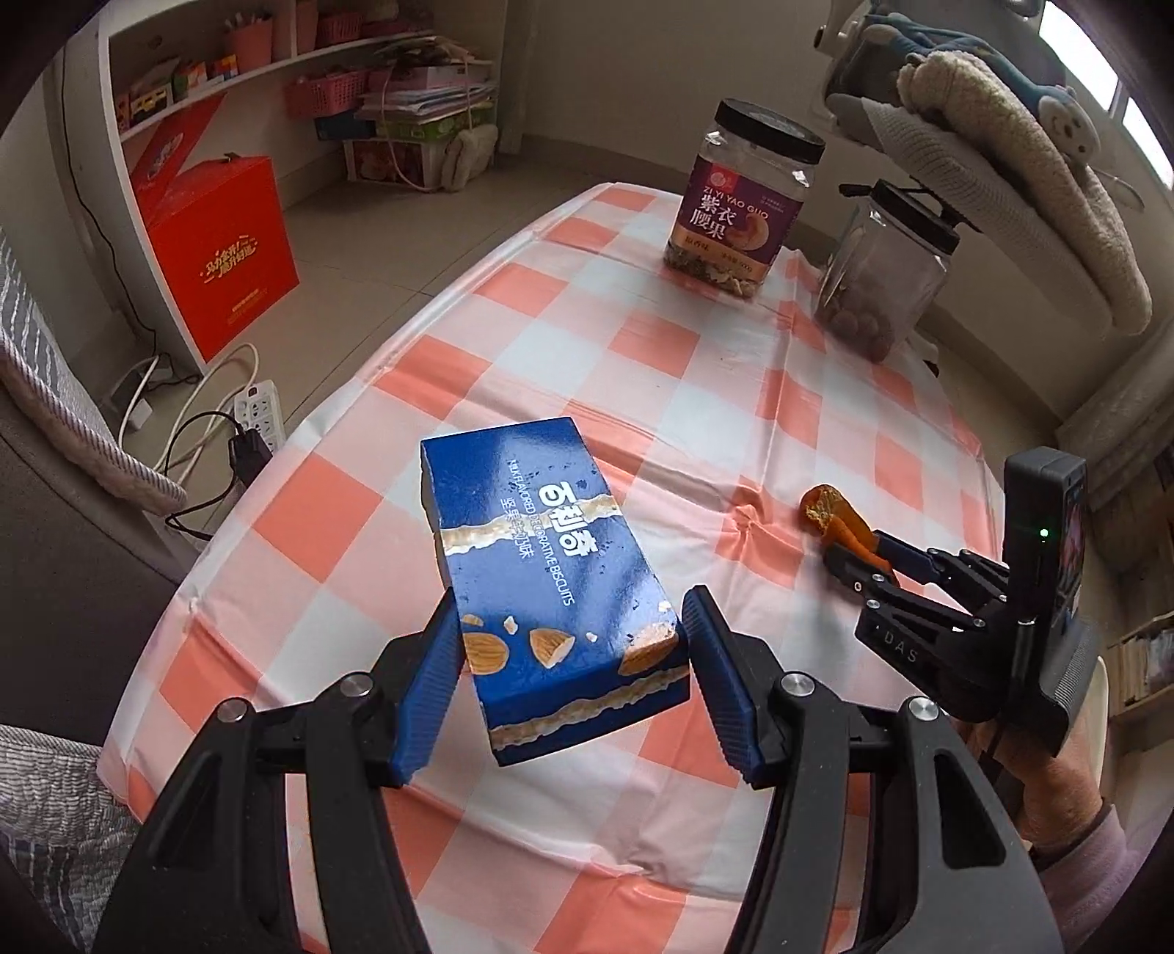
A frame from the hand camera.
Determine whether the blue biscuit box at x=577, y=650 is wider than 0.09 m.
No
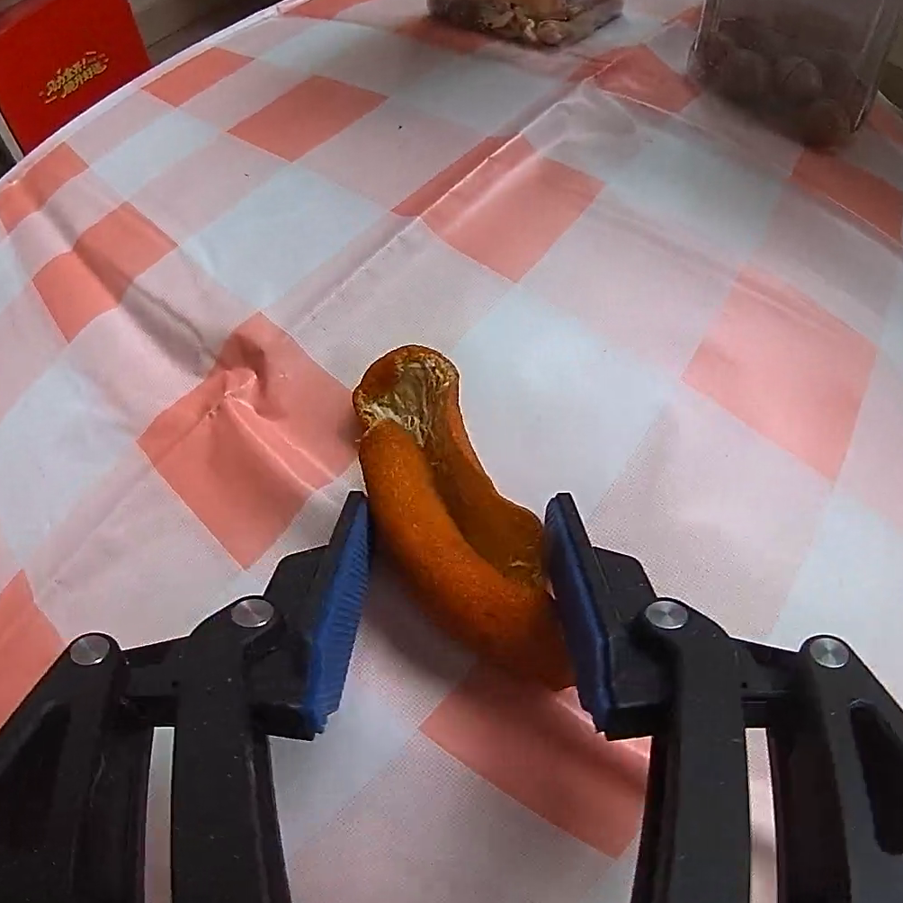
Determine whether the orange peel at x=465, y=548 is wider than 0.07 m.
No
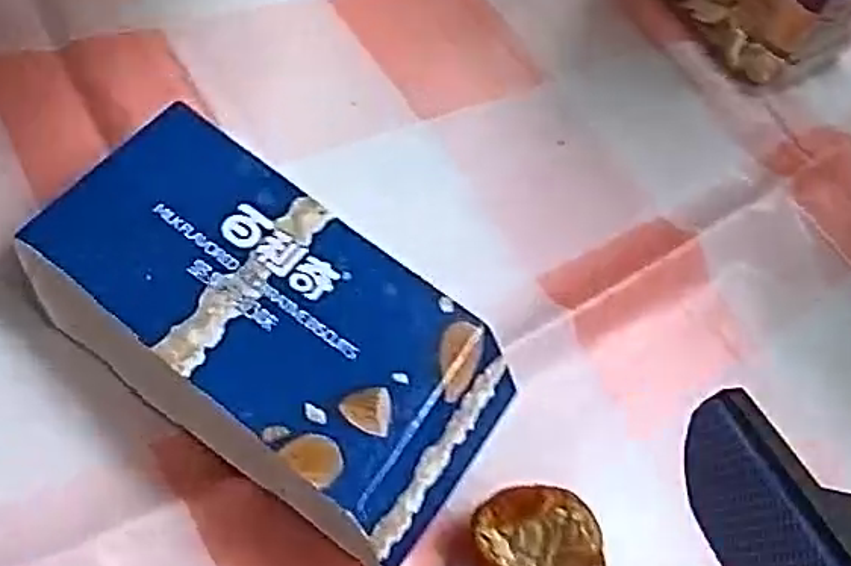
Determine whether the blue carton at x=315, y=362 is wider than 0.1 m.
No
